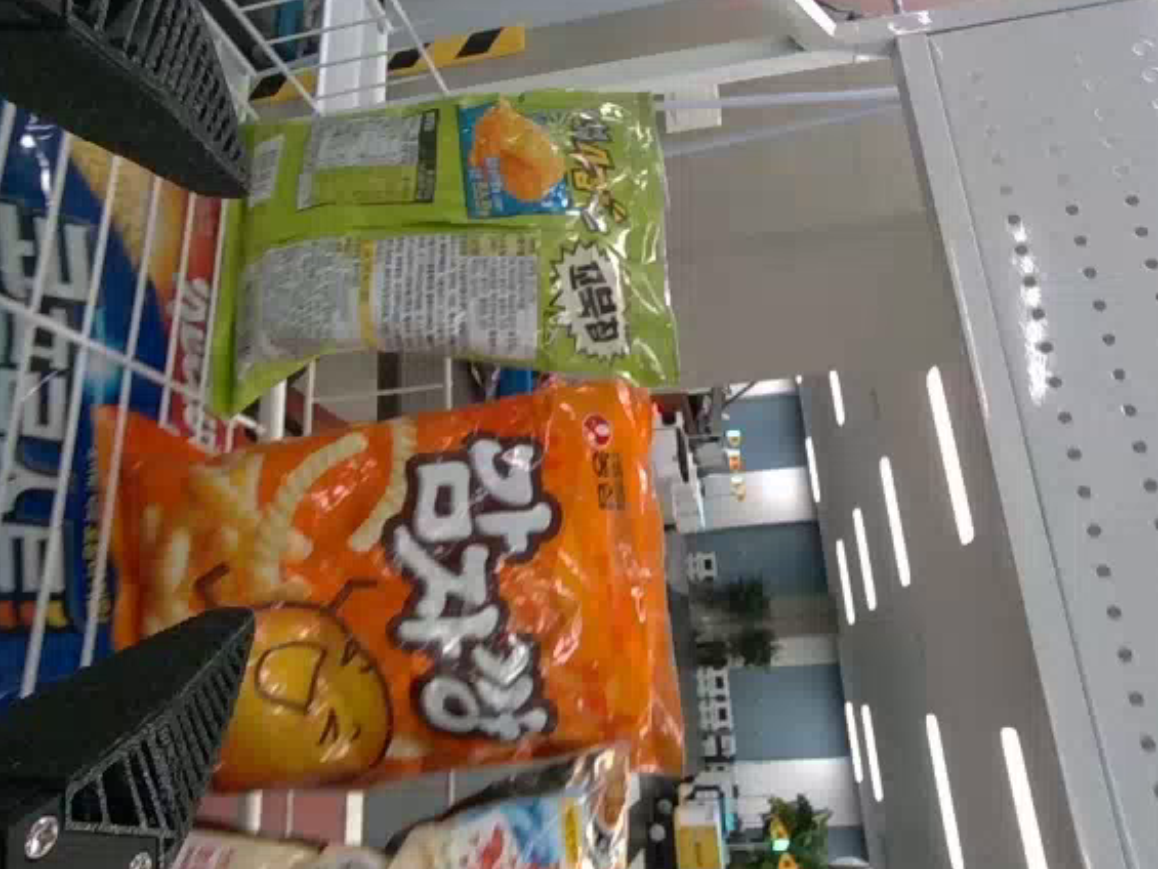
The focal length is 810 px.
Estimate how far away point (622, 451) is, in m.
0.350
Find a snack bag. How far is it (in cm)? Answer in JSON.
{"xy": [449, 576], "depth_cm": 31.1}
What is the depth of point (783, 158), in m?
1.589
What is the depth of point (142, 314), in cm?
36.3
